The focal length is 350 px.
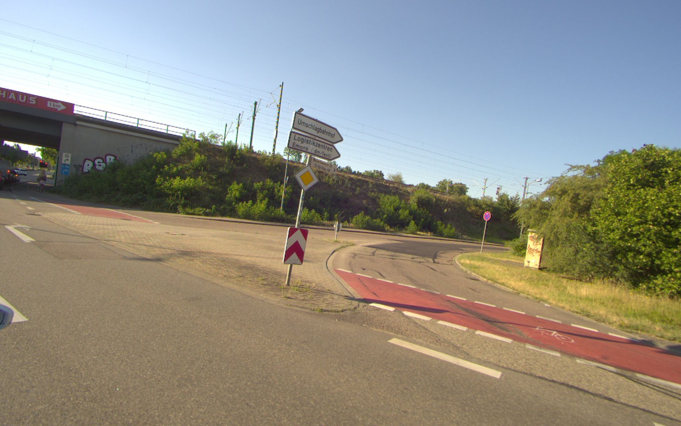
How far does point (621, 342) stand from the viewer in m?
7.04

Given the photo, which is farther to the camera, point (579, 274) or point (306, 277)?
point (579, 274)

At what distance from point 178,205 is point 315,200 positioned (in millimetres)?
12996

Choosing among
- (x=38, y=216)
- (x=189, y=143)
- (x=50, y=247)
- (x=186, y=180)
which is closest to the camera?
(x=50, y=247)

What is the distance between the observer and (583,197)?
1497 centimetres

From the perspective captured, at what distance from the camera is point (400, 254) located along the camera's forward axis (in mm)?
18736

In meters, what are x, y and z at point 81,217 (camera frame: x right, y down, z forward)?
(-11.94, -0.24, 16.02)

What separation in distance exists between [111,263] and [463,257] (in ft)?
57.9

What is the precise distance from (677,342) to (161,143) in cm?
3874

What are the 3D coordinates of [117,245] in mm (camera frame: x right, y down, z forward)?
(-6304, 610, 9843)

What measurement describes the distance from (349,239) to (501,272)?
10.4 m

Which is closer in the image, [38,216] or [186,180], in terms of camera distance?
[38,216]

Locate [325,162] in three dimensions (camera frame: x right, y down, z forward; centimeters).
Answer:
(-37, -132, 796)

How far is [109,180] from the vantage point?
90.9ft

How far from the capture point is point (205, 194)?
93.5 ft

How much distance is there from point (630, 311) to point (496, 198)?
51.8m

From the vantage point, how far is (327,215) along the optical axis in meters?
31.5

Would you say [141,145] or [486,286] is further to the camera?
[141,145]

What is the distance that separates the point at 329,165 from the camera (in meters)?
8.06

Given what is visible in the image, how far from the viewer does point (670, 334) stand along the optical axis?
313 inches

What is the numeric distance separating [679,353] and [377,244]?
16608 millimetres

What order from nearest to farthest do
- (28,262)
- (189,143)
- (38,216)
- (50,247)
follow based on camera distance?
(28,262), (50,247), (38,216), (189,143)

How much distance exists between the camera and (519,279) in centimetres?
1427
